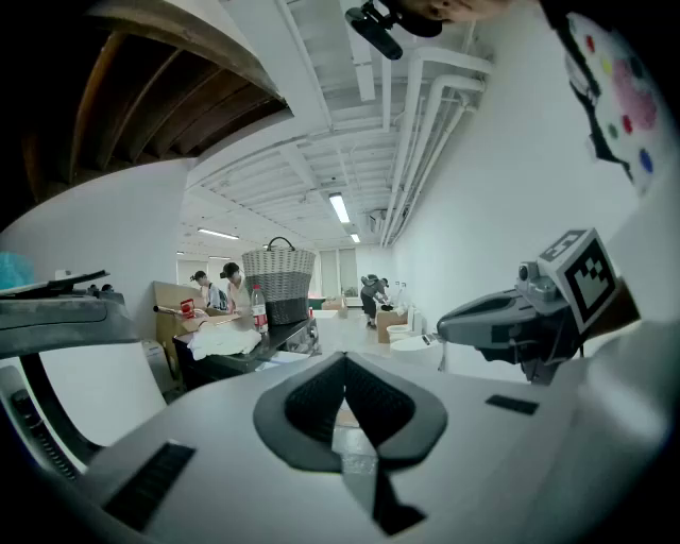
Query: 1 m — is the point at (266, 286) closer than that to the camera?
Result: yes
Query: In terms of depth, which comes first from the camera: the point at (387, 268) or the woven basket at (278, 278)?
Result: the woven basket at (278, 278)
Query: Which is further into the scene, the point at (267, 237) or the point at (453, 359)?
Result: the point at (267, 237)
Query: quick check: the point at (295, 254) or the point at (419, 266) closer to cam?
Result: the point at (295, 254)
